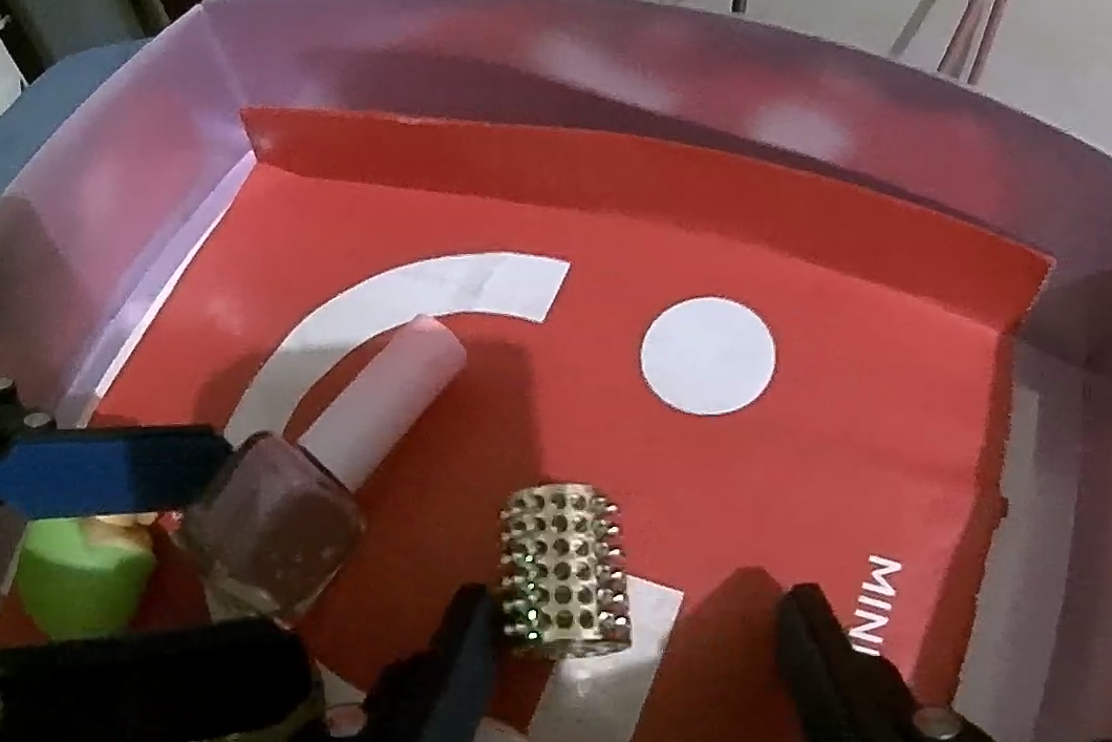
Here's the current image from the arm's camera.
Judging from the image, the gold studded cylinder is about 3 cm long.
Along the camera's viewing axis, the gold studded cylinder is 12 cm out.
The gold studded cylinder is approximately 2 cm in width.
